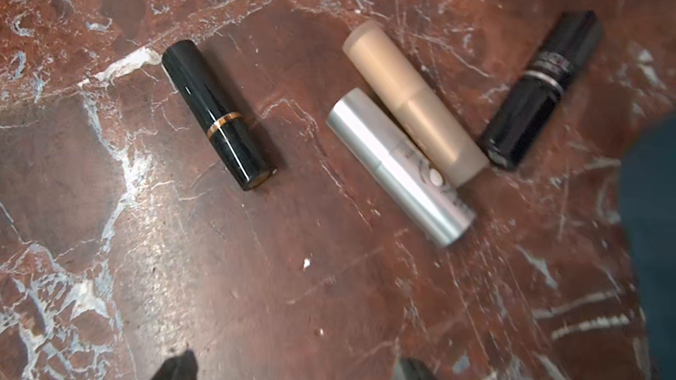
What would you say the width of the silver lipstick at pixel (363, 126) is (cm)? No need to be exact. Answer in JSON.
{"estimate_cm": 2}
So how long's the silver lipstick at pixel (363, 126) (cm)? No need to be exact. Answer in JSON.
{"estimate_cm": 8}
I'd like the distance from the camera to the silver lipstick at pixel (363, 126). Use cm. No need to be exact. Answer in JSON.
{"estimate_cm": 19}
